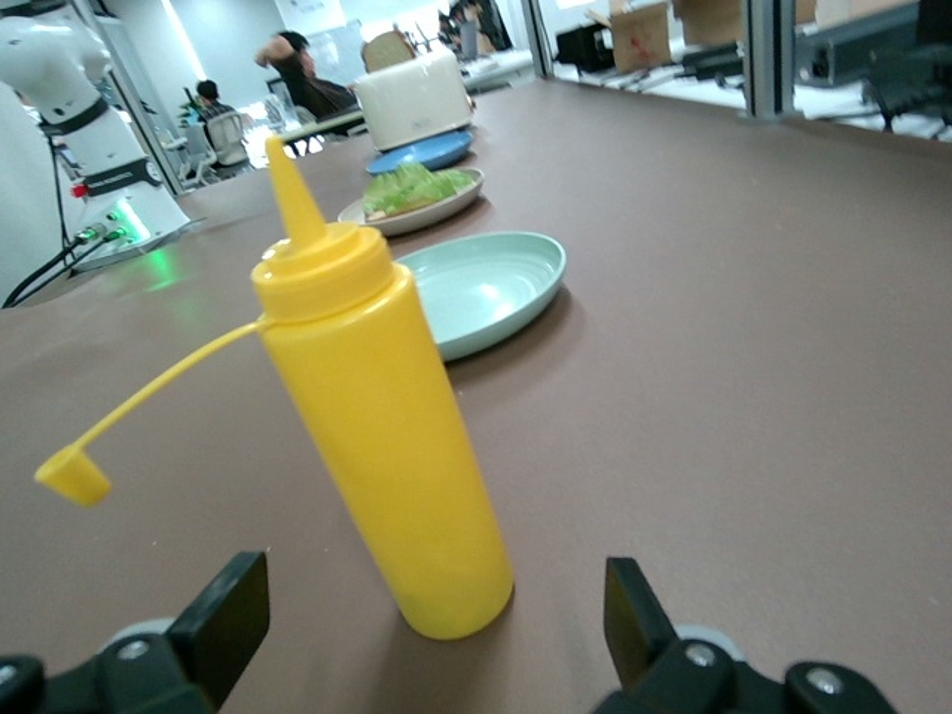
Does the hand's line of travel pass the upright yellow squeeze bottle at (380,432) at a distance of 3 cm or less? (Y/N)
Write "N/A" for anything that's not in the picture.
N.
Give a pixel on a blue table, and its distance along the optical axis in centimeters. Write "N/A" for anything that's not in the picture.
N/A
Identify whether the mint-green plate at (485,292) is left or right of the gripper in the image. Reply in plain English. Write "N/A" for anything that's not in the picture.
It's right for the mint-green plate at (485,292).
